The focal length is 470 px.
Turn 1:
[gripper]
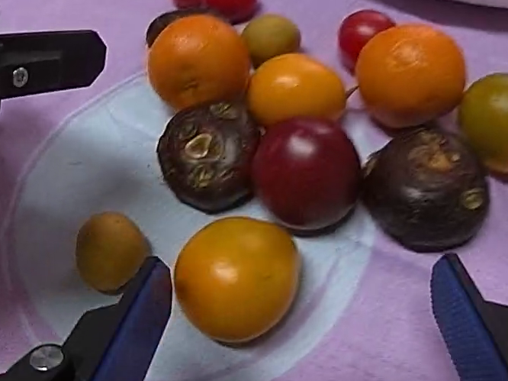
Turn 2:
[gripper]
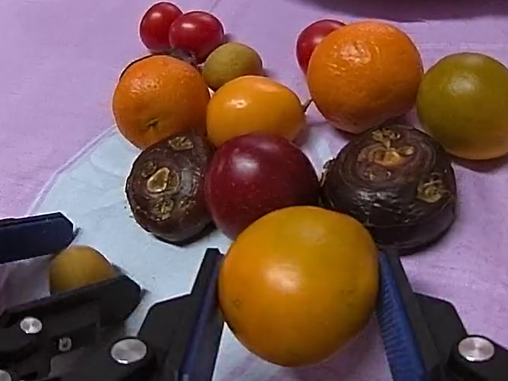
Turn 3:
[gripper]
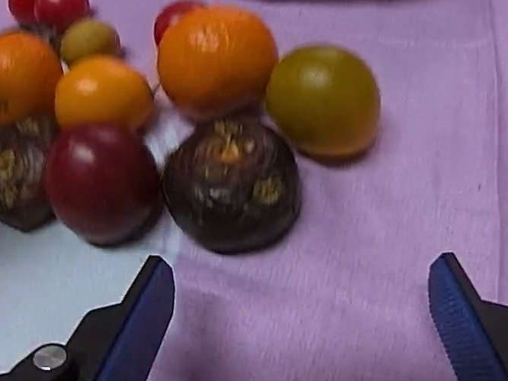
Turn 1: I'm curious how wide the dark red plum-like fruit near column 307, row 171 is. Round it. Looks like 4 centimeters.
